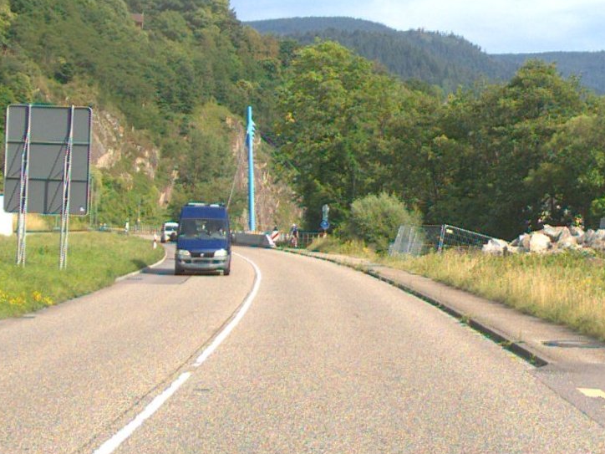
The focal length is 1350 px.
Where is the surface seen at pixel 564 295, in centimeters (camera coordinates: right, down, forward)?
(471, 117, 2406)

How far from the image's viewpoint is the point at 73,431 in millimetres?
10962

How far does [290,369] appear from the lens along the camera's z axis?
15.9 m

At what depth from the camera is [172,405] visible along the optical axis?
12.6m

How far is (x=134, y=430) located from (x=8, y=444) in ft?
3.84

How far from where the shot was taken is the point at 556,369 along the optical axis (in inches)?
617

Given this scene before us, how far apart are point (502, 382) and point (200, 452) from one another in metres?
5.47

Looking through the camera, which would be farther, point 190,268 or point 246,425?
point 190,268

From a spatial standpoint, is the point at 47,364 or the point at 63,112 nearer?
the point at 47,364

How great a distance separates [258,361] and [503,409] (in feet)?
17.4

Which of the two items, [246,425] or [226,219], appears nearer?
[246,425]

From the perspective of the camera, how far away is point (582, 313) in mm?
21407

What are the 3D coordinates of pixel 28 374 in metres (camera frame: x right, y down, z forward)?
(-3.04, 1.57, 15.23)

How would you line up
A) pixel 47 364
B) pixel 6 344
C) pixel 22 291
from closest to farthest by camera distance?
1. pixel 47 364
2. pixel 6 344
3. pixel 22 291

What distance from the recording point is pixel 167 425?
11.2m

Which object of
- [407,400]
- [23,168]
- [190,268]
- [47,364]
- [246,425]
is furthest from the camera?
[190,268]

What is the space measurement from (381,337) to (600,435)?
10.4m

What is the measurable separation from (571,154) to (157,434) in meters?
65.8

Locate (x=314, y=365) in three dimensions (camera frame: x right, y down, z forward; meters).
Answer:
(0.15, 1.59, 16.21)

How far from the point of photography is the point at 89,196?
39740 millimetres

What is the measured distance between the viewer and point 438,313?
1058 inches

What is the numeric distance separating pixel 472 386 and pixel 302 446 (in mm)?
4314

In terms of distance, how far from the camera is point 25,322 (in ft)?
79.6
